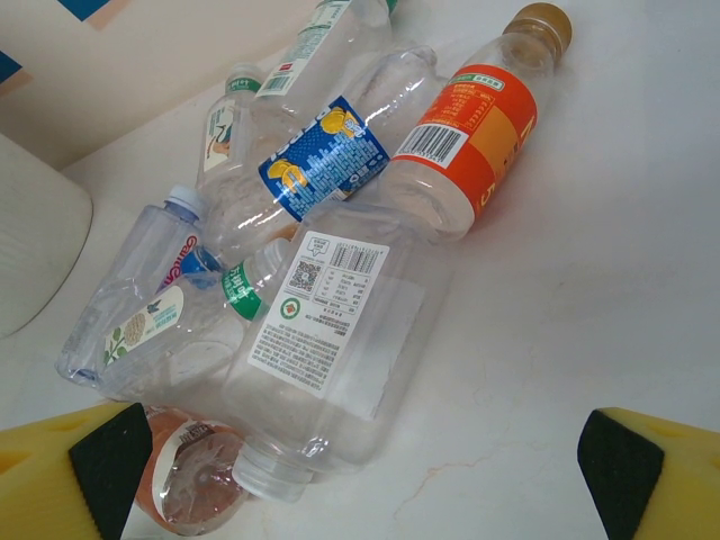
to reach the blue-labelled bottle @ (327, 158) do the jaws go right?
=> No
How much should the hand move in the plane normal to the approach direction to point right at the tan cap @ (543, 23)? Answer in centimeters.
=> 11.0 centimeters right, 8.7 centimeters up
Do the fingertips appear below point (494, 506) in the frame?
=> No
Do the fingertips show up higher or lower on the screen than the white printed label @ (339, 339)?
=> Lower
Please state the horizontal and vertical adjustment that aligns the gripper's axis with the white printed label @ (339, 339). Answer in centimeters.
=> 1.2 centimeters left, 5.9 centimeters down
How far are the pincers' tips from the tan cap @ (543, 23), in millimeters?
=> About 278 millimeters
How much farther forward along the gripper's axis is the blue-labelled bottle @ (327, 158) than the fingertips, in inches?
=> About 8.7 inches
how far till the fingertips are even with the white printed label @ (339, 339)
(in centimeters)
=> About 11.4 centimeters
